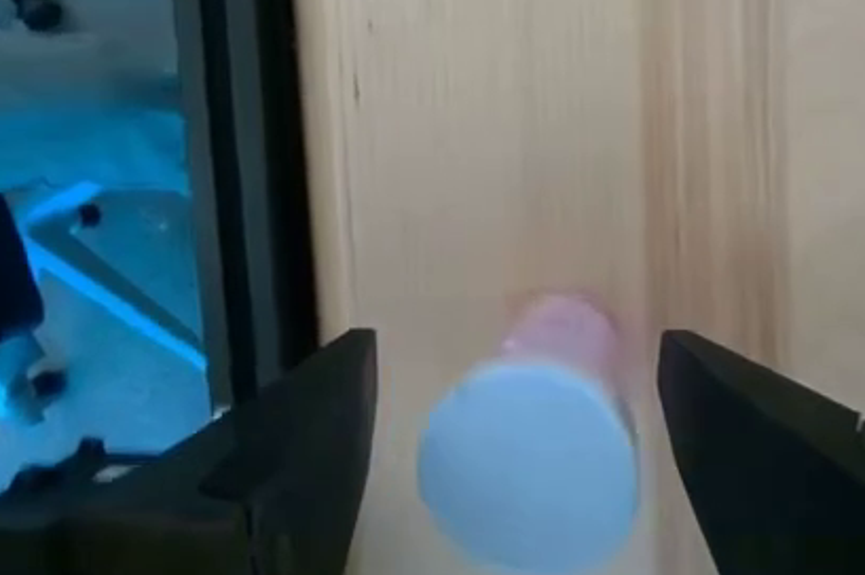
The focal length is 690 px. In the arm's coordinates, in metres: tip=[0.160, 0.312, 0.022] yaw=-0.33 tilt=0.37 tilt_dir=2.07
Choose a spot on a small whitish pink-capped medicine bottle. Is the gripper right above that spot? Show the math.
Small whitish pink-capped medicine bottle: at (525, 464)
Spot straight below the gripper: (534, 349)
Offset right in the picture ≈ 0.004 m
Offset up in the picture ≈ -0.006 m
Picture right, in the arm's axes = (cos(yaw), sin(yaw)) = (cos(-0.33), sin(-0.33)) = (0.946, -0.324)
Picture up, in the arm's axes = (-sin(yaw), cos(yaw)) = (0.324, 0.946)
Move = offset right × picture right + offset up × picture up = 0.004 × (0.946, -0.324) + (-0.006) × (0.324, 0.946) = (0.002, -0.007) m
Target = tip + move = (0.160, 0.312) + (0.002, -0.007) = (0.162, 0.305) m
Distance to move = √(0.002² + (-0.007)²) = 0.007 m
Lined up (within 0.02 m)? 0.007 < 0.02, so yes
